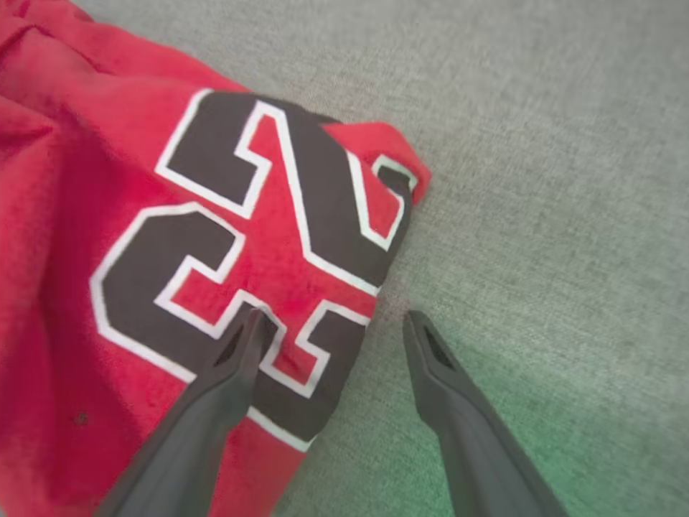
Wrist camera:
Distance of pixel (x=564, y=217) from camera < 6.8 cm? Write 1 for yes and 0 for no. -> 0
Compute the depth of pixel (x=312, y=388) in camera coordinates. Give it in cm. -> I'd estimate 9.5 cm.
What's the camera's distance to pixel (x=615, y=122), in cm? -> Maybe 11.5 cm.
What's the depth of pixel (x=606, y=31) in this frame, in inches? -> Its depth is about 4.9 in.
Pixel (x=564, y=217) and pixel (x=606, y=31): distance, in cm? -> Approximately 7.5 cm.
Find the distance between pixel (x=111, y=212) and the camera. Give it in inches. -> Close to 3.9 in.
